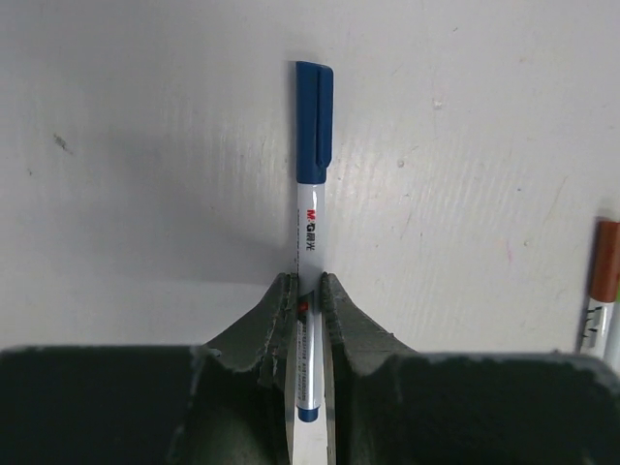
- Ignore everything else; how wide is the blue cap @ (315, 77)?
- 1.2 centimeters.
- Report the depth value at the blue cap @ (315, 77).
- 12.9 centimeters.
